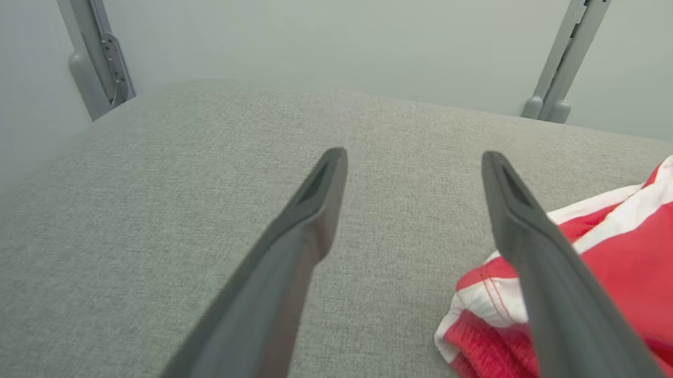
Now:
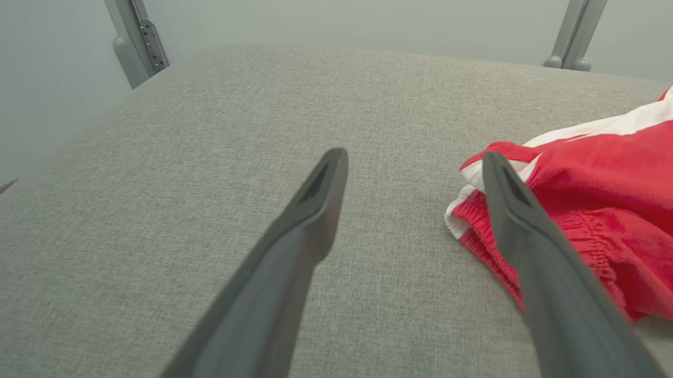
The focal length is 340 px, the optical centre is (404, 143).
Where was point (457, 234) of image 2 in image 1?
[448, 357]
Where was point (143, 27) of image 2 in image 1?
[105, 41]
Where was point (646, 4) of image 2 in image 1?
[626, 51]
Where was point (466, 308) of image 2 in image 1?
out of view
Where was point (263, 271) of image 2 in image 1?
on the gripper
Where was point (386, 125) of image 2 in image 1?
[367, 199]
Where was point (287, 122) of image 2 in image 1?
[255, 192]
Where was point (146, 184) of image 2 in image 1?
[80, 275]
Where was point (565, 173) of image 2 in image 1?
hidden
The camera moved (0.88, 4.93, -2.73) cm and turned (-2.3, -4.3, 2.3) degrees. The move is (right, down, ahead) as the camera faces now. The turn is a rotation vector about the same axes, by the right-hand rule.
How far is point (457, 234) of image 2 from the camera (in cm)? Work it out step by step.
Match in image 1: (448, 357)
Lens distortion: small
With the camera's turn undone = (448, 357) rotated by (2.3, 4.3, -2.3) degrees = (481, 339)
Parallax in y = 339 - 234 = 105 px
Pixels from centre = 339 - 143 = 196 px
Depth = (focal length * move down - pixels from centre * move ahead) / parallax = (340 * 4.93 - 196 * (-2.73)) / 105 = (1676.2 - (-535.08)) / 105 = 2211.28 / 105 = 21.1 cm
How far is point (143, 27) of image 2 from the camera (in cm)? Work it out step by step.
Match in image 1: (105, 41)
Lens distortion: too large to triangulate
Estimated depth ≈ 80.5 cm
